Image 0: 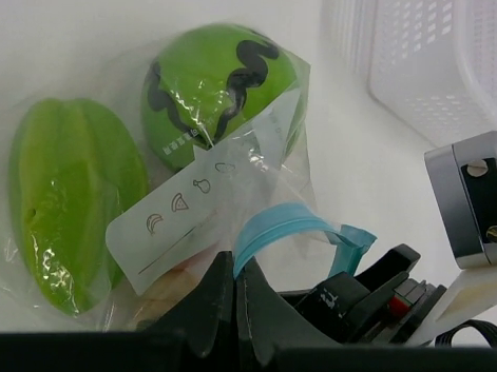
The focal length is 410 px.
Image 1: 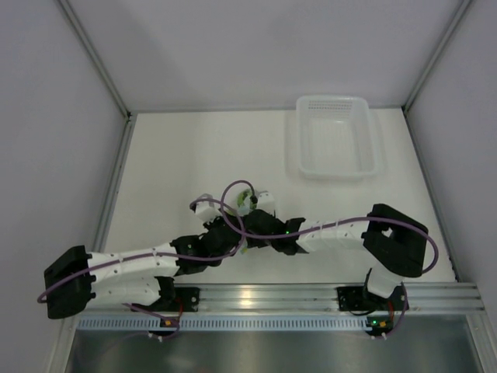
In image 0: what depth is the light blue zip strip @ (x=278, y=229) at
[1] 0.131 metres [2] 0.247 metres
1
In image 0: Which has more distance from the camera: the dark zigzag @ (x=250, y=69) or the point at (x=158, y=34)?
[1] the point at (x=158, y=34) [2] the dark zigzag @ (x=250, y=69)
1
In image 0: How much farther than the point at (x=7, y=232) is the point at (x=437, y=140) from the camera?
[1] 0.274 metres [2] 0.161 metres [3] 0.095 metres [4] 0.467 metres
1
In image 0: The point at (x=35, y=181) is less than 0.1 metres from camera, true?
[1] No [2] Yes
1
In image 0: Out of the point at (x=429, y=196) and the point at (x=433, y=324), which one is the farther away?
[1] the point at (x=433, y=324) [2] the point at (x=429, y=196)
2
